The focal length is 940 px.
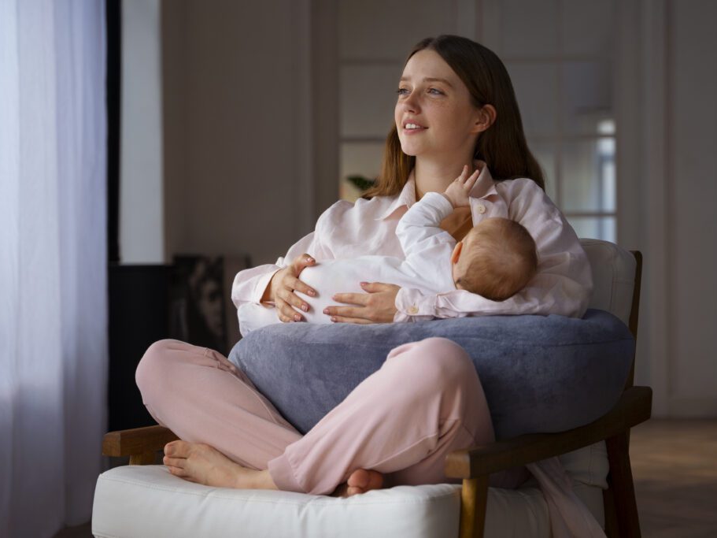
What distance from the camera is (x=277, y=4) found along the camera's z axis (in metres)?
5.34

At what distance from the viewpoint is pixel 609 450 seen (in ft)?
6.37

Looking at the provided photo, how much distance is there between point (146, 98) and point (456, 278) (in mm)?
3155

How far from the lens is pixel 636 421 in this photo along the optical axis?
74.7 inches

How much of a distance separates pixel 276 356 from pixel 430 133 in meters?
0.71

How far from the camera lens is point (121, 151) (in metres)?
4.48

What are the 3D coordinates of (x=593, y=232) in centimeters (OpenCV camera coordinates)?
(139, -22, 558)

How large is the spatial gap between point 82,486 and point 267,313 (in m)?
1.45

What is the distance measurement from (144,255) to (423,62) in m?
2.67

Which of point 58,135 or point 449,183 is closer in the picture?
point 449,183

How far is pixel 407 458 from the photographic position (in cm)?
156

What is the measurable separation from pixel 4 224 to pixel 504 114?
146cm

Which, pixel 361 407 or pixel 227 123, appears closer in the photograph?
pixel 361 407

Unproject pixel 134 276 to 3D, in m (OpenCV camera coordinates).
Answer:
(-0.84, 0.03, 3.56)

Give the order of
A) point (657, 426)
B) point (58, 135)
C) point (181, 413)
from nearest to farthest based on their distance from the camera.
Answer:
point (181, 413)
point (58, 135)
point (657, 426)

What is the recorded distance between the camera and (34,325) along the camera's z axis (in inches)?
115

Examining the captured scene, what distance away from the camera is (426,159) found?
232 centimetres

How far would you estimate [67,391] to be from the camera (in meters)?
3.16

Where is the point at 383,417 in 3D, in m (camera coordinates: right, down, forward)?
(0.04, 0.24, 1.53)

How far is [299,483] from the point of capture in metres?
1.62

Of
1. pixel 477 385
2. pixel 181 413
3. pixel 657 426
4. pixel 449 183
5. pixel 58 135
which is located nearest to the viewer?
pixel 477 385

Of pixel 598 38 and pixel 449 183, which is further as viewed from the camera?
pixel 598 38

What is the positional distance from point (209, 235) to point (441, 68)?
3293 mm
